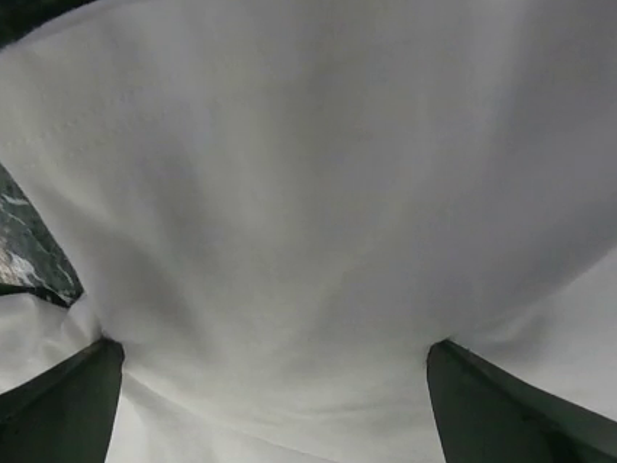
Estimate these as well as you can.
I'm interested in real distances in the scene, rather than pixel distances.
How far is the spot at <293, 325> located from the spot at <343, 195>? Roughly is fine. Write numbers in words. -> four centimetres
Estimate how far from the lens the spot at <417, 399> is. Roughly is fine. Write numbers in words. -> fifteen centimetres
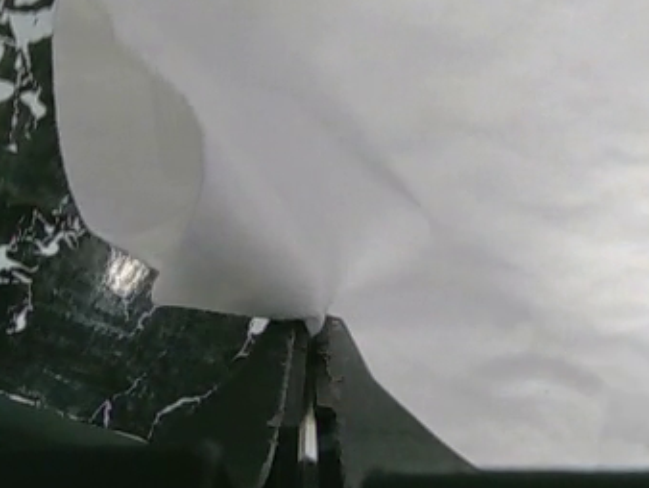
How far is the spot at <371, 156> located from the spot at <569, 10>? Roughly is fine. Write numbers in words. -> seven centimetres
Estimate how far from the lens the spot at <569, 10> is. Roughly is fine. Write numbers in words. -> twenty-two centimetres
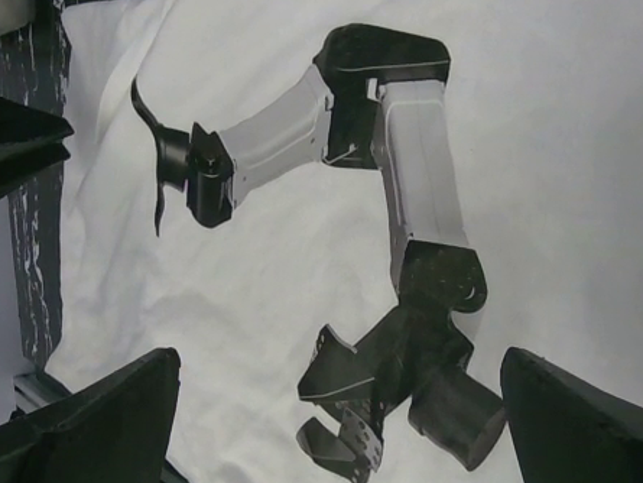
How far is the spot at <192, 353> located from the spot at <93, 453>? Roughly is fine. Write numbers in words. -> thirty centimetres
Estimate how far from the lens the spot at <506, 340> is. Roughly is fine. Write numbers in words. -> twenty centimetres
